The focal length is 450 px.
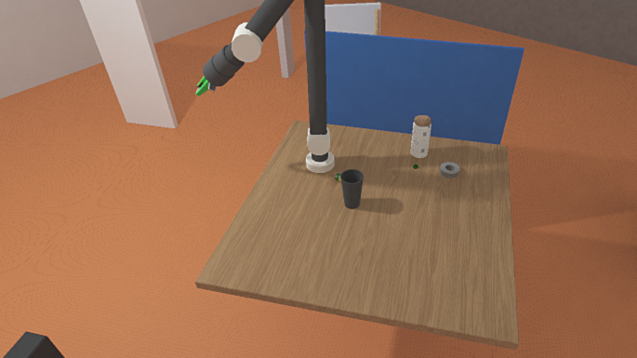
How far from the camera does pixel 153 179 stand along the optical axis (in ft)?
9.103

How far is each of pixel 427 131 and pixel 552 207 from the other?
1.316 m

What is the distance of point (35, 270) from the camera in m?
2.265

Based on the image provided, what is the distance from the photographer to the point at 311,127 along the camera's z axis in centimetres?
145.9

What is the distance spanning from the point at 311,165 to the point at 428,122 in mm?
424

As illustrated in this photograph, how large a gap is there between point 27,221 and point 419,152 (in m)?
2.180

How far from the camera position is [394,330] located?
6.128 ft

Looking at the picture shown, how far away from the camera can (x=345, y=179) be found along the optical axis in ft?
4.531

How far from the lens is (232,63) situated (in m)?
1.239

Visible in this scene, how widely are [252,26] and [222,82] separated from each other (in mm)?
203

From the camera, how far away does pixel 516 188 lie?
2525 mm

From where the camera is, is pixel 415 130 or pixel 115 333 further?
pixel 115 333

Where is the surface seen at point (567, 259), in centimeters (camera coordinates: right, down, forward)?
(122.4, 39.7, 209.6)

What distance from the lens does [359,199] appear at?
1.380 m

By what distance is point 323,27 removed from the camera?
125.4 cm

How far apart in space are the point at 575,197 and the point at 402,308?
1.840 metres

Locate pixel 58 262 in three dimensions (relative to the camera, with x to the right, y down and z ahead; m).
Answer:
(-1.269, 0.412, 2.294)

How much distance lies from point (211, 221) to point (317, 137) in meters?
1.207

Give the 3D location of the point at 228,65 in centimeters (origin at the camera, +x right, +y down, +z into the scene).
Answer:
(-24.0, -30.5, 123.8)
